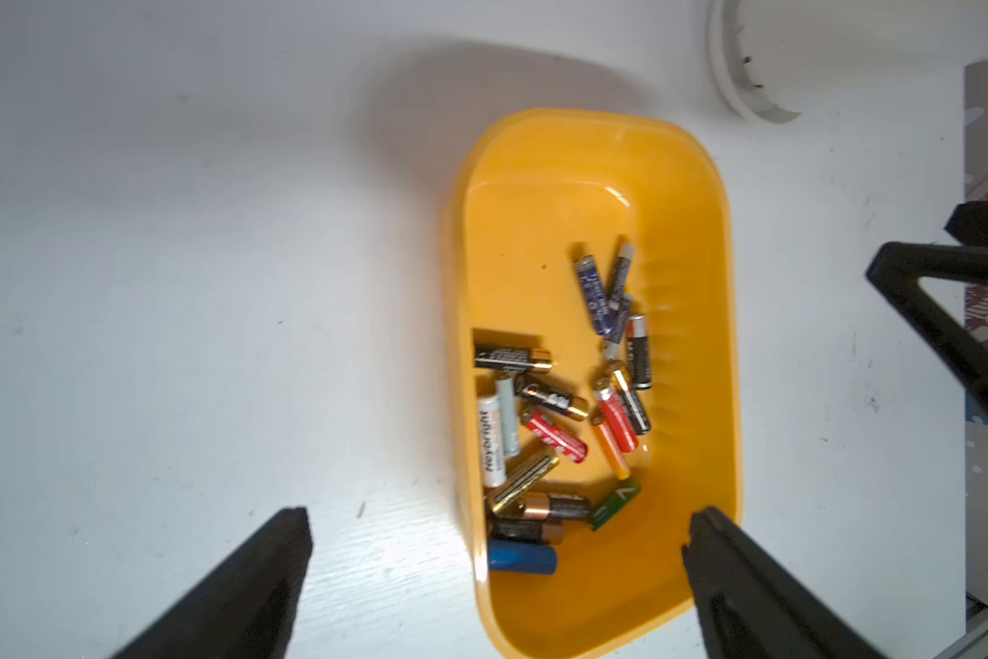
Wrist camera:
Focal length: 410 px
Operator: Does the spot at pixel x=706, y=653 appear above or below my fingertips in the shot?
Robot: Below
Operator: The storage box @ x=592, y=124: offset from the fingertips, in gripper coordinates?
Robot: Right by 4.4 cm; up by 6.6 cm; forward by 14.9 cm
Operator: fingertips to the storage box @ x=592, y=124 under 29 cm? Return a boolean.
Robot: True
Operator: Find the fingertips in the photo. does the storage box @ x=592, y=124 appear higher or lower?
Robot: Higher
